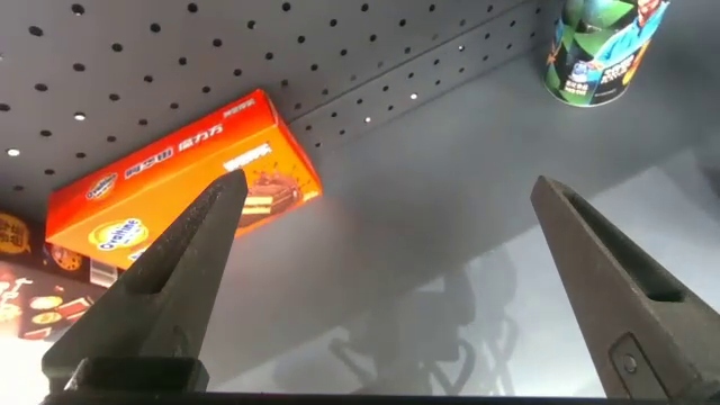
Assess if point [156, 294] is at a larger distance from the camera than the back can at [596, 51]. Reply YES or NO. NO
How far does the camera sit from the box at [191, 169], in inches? 9.6 in
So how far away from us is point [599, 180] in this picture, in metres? 0.282 m
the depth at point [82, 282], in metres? 0.281 m
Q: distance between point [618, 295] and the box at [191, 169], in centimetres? 23.9 cm
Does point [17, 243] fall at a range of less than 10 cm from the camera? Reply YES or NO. NO
